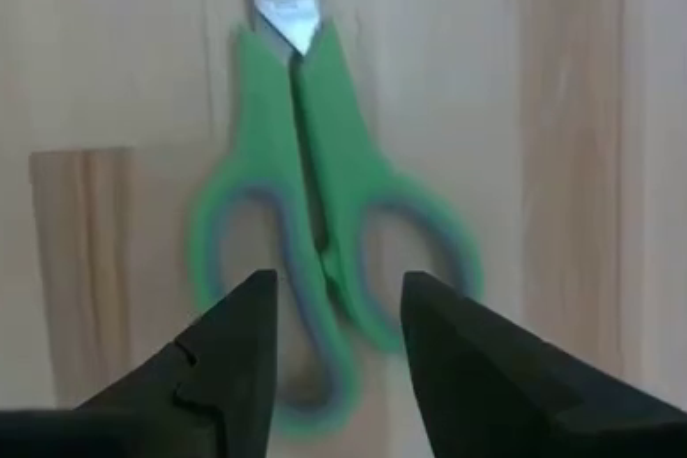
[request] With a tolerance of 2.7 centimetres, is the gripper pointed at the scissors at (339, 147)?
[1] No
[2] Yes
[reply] 2
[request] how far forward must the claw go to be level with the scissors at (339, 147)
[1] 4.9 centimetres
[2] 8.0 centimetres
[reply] 1
